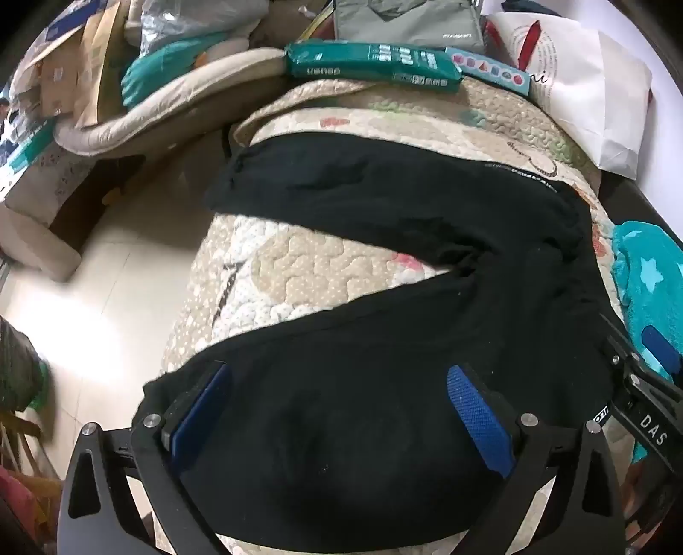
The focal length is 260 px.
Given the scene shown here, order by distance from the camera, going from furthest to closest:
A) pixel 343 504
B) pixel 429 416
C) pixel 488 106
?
pixel 488 106 → pixel 429 416 → pixel 343 504

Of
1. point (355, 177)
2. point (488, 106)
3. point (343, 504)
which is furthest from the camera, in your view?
point (488, 106)

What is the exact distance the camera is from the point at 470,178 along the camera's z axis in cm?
26.4

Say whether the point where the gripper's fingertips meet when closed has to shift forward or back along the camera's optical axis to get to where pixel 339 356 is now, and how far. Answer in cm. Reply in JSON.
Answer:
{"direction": "forward", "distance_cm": 4.5}

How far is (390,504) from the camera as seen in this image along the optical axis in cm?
12.5

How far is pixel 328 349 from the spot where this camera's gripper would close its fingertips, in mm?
49

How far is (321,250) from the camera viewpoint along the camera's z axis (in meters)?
0.225

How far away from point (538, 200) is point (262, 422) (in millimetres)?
359

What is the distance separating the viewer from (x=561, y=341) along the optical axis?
18.8cm

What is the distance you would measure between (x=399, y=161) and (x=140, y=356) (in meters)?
0.687

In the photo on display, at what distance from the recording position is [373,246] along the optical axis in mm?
230

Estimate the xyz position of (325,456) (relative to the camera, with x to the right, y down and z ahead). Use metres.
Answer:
(-0.010, 0.107, 0.141)

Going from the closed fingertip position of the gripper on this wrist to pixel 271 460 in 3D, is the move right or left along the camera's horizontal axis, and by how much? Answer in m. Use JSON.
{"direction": "left", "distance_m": 0.044}

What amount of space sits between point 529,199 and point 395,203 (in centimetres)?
17.5

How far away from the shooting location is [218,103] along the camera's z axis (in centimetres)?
34.4

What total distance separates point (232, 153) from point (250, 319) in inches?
21.87

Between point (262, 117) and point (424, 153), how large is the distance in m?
0.280

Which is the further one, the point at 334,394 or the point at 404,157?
the point at 404,157

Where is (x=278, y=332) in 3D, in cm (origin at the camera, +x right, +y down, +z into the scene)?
(-4.5, 3.3, 18.3)

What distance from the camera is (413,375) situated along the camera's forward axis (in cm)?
17.1

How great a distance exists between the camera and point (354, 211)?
0.772 feet

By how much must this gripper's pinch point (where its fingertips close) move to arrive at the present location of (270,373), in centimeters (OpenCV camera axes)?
(-4.7, 2.4, 3.8)

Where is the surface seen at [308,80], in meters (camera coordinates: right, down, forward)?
(-0.060, -0.389, 0.380)

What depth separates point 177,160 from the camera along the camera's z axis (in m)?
0.906

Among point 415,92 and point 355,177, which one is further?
point 415,92

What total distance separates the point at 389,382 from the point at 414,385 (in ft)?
0.059

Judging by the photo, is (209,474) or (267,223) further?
(267,223)
